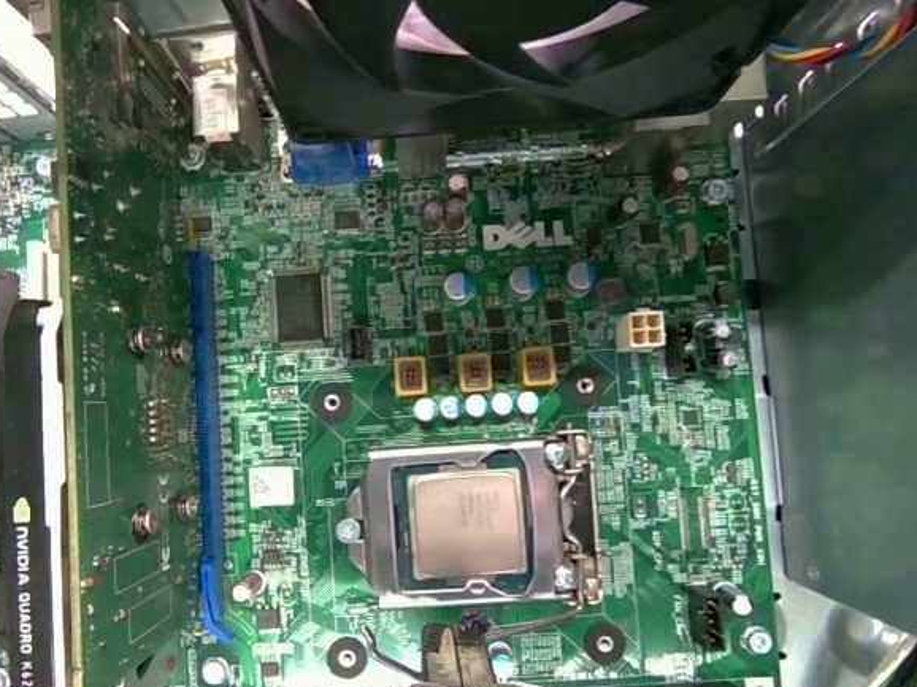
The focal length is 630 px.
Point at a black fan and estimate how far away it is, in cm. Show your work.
Pixel: (352, 67)
Edges: (260, 70), (738, 70)
Apparent size = 738 − 260 = 478 px
True size ≈ 9.2 cm
Depth = focal length × true size ÷ apparent size = 630 × 9.2 ÷ 478 = 12.1 cm
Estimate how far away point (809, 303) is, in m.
0.169
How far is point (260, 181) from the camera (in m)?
0.193
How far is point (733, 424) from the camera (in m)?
0.184
